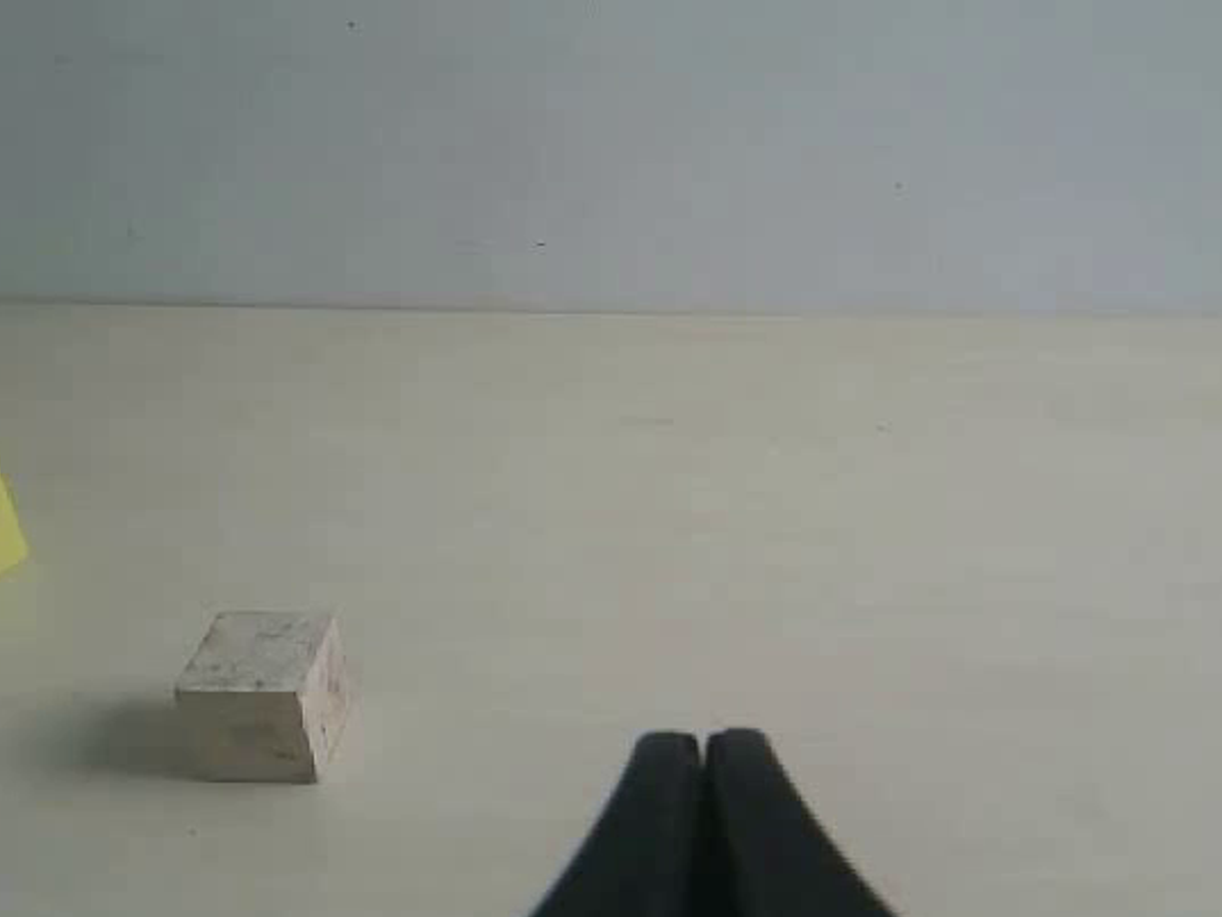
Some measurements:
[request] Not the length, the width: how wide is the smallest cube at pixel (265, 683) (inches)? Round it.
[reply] 2 in.
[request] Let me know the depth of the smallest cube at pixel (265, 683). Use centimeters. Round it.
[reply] 34 cm.
